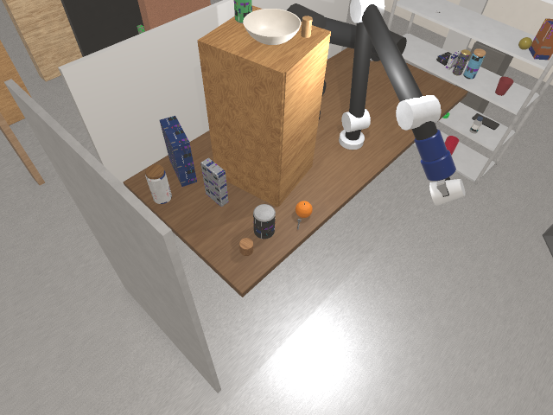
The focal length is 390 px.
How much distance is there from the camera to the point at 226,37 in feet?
3.72

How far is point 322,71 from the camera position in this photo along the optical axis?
1247 mm

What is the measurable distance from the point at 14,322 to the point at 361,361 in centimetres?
160.7

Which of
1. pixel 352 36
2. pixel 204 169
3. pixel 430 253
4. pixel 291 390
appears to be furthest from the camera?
pixel 430 253

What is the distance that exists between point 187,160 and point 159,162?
0.732ft

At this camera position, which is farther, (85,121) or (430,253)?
(430,253)

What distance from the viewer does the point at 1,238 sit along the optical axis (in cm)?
211.3

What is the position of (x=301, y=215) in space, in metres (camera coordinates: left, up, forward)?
(-0.091, -0.029, 1.407)

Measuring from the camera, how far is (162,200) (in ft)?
4.71

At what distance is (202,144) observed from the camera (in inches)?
65.65

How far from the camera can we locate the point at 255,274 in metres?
1.29

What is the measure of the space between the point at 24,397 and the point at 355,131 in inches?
69.12

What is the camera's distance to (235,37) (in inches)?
44.71

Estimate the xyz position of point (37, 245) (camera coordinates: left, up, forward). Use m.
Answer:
(1.270, -0.200, 2.092)

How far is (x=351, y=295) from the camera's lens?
6.433 feet

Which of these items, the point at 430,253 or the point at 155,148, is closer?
the point at 155,148

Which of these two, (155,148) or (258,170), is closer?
(258,170)

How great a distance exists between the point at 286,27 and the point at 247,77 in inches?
7.87

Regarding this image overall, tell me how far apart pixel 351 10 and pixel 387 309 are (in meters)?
1.33

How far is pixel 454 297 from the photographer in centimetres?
196.8

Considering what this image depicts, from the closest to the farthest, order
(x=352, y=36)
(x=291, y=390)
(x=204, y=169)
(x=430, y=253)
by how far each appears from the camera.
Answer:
(x=204, y=169)
(x=352, y=36)
(x=291, y=390)
(x=430, y=253)

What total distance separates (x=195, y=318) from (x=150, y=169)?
0.57m

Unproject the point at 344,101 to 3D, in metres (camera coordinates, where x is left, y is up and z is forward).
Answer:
(-0.324, 0.506, 1.882)
